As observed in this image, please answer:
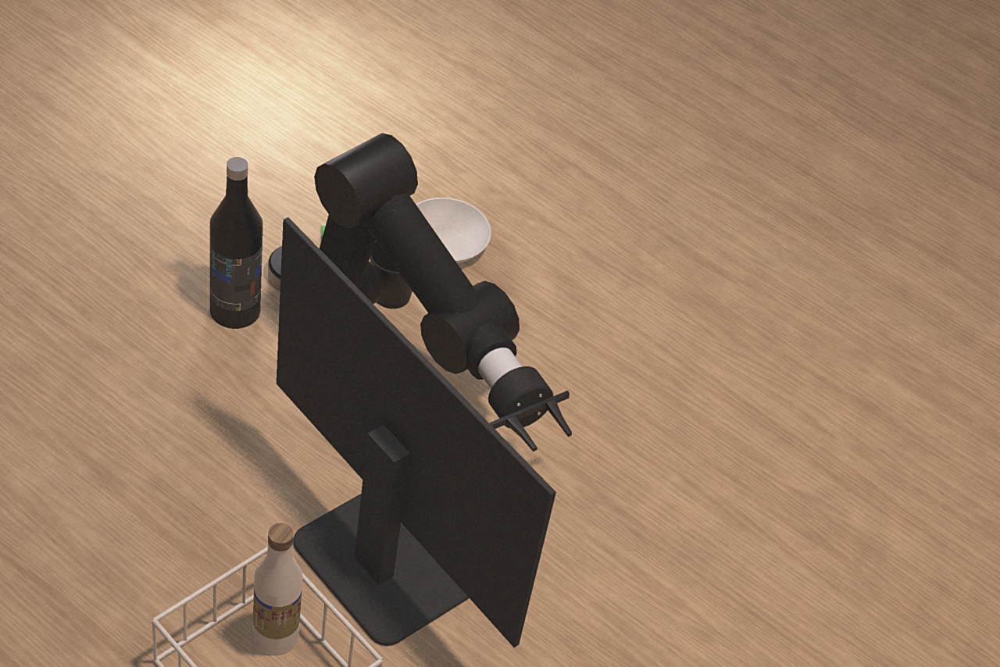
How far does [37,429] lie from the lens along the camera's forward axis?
244.3 cm

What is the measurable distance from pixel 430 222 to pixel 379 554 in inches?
27.79

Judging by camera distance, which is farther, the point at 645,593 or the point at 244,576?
the point at 645,593

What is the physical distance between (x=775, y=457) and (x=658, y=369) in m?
0.23

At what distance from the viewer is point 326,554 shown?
7.709 ft

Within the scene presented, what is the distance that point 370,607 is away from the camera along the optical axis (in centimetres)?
230.2

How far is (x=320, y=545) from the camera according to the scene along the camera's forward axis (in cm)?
235.8

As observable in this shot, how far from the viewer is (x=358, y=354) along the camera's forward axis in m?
2.14

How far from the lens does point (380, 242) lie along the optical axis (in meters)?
2.36

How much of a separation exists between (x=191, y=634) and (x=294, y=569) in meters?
0.20

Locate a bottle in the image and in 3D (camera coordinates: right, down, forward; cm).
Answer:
(236, 253), at (-37.9, -11.5, 249.4)

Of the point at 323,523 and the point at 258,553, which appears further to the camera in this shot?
the point at 323,523

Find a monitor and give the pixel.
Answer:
(403, 466)

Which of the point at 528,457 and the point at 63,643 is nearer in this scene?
the point at 63,643

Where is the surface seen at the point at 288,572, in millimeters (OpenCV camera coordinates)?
(-260, 294, 2134)

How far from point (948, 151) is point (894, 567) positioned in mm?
947

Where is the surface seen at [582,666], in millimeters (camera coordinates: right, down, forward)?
(109, 440, 2293)

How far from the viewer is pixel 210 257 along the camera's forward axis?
253.4 centimetres

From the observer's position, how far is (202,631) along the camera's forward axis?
2.25 metres
